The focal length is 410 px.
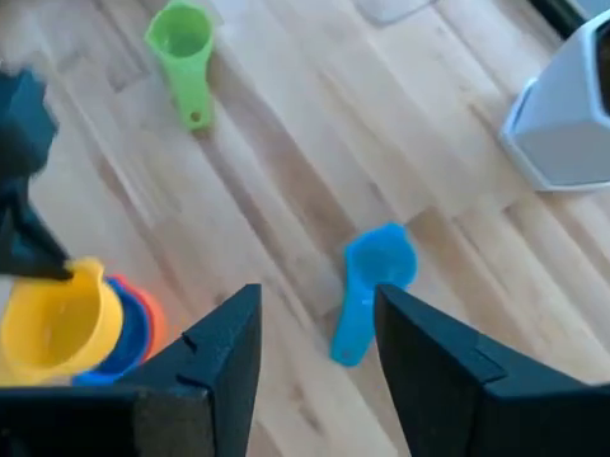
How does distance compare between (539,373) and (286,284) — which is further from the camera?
(286,284)

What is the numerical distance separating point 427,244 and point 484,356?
367mm

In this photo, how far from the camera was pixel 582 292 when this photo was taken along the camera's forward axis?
42.2cm

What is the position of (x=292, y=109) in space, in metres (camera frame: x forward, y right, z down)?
(0.445, -0.014, -0.129)

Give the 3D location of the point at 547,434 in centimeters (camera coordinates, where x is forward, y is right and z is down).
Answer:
(4.9, 2.8, 2.4)

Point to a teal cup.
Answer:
(371, 286)

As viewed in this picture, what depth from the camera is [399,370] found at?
3.50 inches

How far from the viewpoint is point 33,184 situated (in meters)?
0.413

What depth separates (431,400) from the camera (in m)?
0.075

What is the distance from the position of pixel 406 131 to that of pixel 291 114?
0.124m

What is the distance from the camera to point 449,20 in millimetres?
476

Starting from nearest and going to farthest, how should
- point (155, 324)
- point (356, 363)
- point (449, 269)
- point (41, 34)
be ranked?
1. point (155, 324)
2. point (356, 363)
3. point (449, 269)
4. point (41, 34)

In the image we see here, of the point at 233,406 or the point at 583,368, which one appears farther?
the point at 583,368

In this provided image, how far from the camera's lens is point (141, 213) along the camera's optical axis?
41.4cm

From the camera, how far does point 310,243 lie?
41.7 cm

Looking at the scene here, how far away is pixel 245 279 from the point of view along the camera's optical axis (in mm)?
406

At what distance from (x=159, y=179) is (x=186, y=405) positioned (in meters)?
0.408

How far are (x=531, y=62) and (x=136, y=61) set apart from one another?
0.441 m
